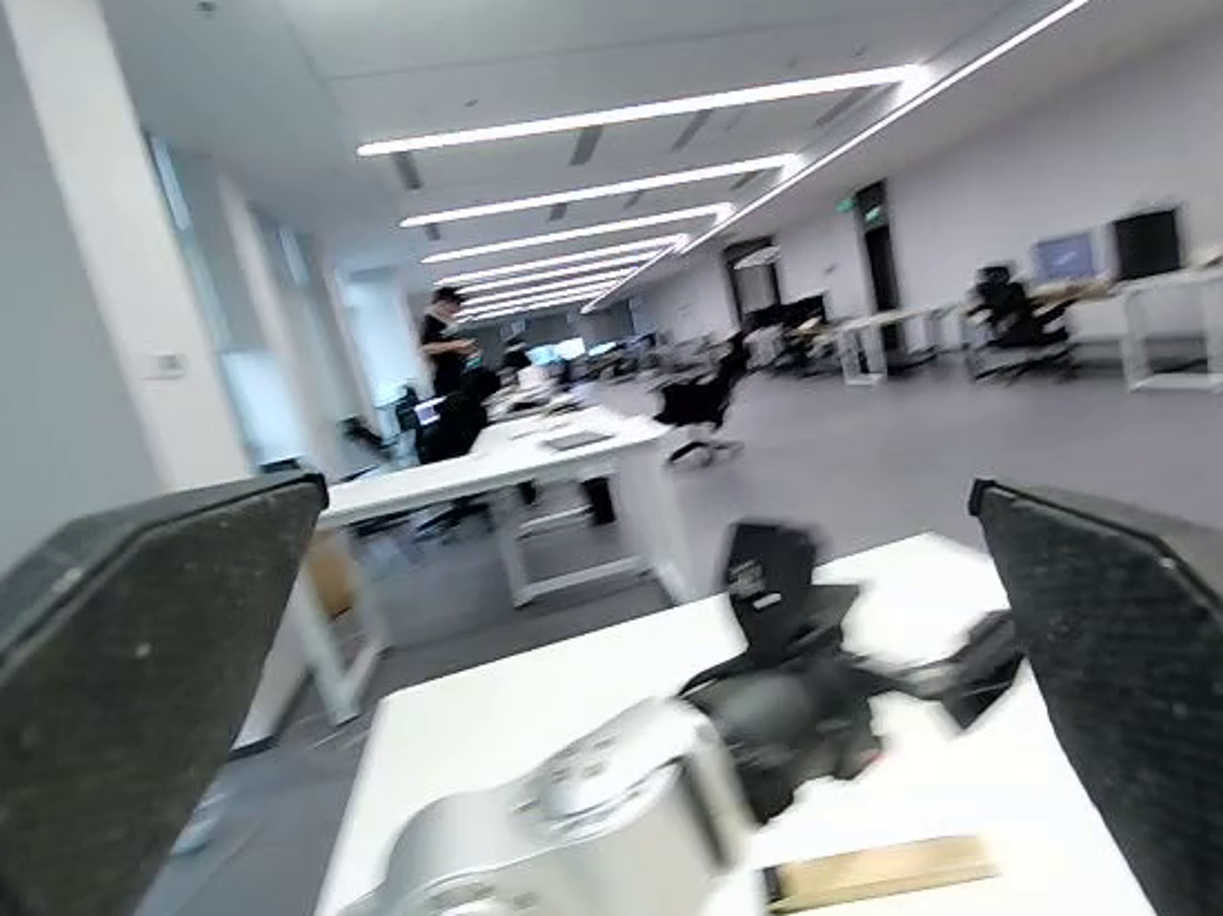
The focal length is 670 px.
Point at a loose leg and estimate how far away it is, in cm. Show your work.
Position in the image: (881, 872)
Edge pixels: (767, 891), (993, 852)
Span in the image = √((993 - 767)² + (891 - 852)²) = 229 px
True span ≈ 13.8 cm
Distance from the camera = focal length · true span / span in the image = 670 · 13.8 / 229 = 40.4 cm
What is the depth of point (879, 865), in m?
0.416
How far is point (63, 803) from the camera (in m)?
0.062
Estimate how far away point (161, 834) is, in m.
0.073
